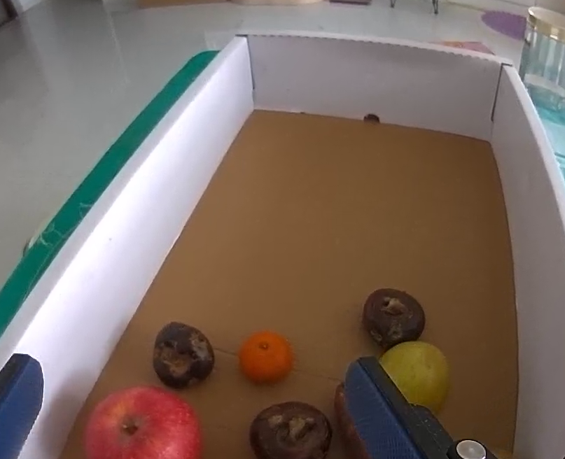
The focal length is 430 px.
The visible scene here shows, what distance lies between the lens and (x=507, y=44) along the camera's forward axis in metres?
1.895

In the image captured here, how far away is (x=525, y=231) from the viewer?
30.4 centimetres

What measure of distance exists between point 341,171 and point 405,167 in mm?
66

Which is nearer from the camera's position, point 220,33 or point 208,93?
point 208,93

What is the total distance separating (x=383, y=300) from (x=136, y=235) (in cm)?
17.2

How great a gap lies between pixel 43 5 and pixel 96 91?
2456mm

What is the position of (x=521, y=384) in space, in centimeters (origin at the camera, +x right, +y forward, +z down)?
(16.9, 24.9, 10.0)

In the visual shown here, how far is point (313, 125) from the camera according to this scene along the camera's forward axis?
468 millimetres

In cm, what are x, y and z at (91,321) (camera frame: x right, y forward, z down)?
(-11.6, 24.2, 5.7)

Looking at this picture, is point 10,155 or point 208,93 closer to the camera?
point 208,93

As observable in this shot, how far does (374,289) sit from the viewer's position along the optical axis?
12.40 inches

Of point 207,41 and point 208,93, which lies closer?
point 208,93

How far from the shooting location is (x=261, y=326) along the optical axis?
29.5cm

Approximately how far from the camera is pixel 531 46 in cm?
48.8

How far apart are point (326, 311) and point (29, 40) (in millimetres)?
3259

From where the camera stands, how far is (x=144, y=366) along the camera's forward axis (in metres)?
0.271

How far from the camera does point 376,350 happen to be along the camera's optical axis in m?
0.281

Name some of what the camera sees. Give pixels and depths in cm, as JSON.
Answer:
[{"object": "green-yellow fruit", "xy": [421, 375], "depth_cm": 22.5}, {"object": "box", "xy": [141, 200], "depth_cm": 28.0}, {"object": "dark round fruit", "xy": [291, 438], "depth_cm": 21.5}, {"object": "apple", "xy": [142, 441], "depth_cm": 18.8}]
